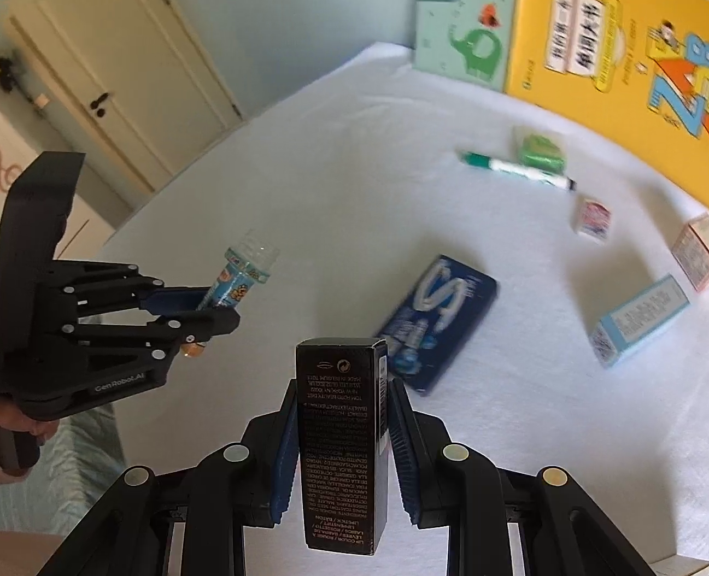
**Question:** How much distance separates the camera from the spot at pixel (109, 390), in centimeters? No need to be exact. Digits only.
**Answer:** 13

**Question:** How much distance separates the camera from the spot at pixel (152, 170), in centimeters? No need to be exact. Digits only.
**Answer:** 164

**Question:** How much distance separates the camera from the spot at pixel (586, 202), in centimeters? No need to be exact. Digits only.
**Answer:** 24

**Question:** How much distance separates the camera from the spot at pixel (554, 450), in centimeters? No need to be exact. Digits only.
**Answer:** 16

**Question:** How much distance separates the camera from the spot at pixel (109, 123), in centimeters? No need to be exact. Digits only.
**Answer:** 127

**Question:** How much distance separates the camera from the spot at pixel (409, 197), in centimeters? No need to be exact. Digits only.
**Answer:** 30

